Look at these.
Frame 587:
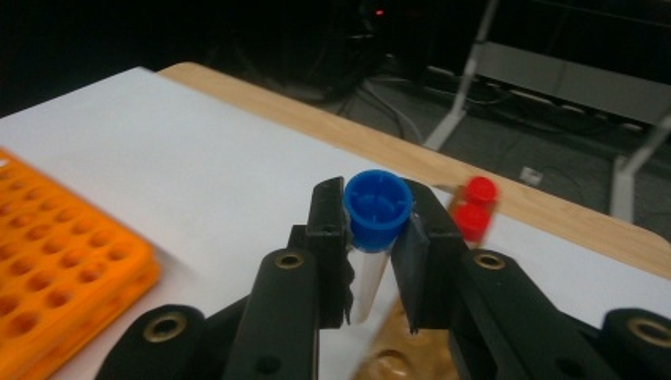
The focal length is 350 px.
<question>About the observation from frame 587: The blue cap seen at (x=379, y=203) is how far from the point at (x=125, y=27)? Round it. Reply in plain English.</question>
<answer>Straight-line distance, the point at (x=125, y=27) to the blue cap seen at (x=379, y=203): 139 centimeters.</answer>
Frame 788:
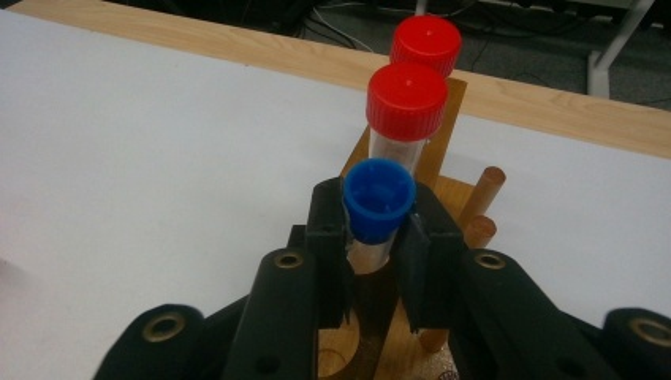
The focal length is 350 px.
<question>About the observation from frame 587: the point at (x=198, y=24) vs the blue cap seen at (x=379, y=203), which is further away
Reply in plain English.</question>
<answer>Of the point at (x=198, y=24) and the blue cap seen at (x=379, y=203), the one farther from the camera is the point at (x=198, y=24).</answer>
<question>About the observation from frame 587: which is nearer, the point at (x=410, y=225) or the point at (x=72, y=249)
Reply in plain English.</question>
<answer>Measured from the camera, the closer of the point at (x=410, y=225) and the point at (x=72, y=249) is the point at (x=410, y=225).</answer>
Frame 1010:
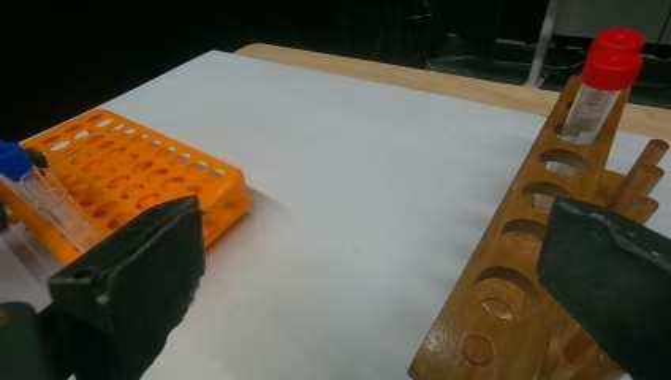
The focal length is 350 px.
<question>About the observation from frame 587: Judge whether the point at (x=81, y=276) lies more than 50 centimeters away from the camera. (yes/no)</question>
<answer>no</answer>
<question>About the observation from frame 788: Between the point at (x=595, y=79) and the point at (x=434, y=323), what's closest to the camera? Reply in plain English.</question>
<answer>The nearer to the camera, of the point at (x=595, y=79) and the point at (x=434, y=323), is the point at (x=434, y=323).</answer>
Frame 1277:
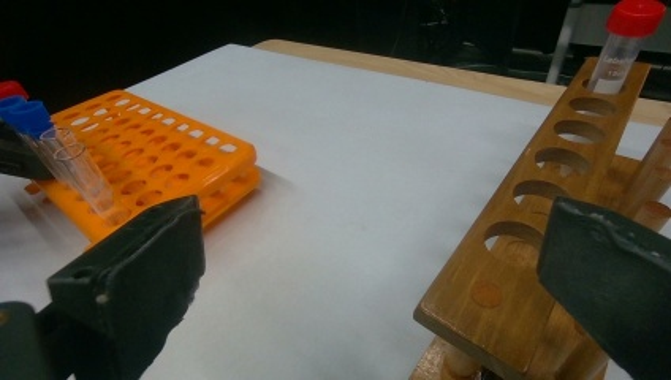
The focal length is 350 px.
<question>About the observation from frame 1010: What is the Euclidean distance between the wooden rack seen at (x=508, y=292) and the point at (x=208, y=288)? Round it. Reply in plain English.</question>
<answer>The point at (x=208, y=288) lies at a distance from the wooden rack seen at (x=508, y=292) of about 20 centimeters.</answer>
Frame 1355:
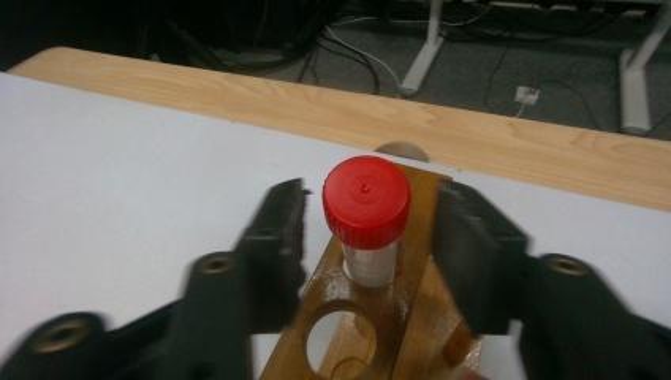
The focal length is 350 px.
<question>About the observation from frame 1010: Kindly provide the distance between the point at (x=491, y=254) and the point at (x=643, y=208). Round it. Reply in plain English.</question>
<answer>The straight-line distance between the point at (x=491, y=254) and the point at (x=643, y=208) is 9 centimeters.</answer>
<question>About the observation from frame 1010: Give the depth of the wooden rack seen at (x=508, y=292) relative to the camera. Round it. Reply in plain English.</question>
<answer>The estimated depth of the wooden rack seen at (x=508, y=292) from the camera is 13 centimeters.</answer>
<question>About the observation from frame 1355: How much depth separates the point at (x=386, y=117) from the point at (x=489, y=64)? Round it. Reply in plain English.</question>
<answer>Relative to the camera, the point at (x=489, y=64) is deeper than the point at (x=386, y=117) by 112 centimeters.</answer>
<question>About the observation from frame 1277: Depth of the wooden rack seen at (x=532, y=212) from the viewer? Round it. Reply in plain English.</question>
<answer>The wooden rack seen at (x=532, y=212) sits 14 centimeters from the camera.</answer>
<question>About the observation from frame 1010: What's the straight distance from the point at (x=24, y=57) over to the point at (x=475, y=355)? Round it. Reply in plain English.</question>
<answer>distance from the point at (x=24, y=57) to the point at (x=475, y=355) is roughly 110 centimeters</answer>
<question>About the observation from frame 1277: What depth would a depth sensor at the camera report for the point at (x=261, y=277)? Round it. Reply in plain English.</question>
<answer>Along the camera's viewing axis, the point at (x=261, y=277) is 23 centimeters out.</answer>
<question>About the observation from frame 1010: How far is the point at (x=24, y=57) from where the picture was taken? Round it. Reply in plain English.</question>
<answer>The range from the camera to the point at (x=24, y=57) is 80 centimeters.</answer>
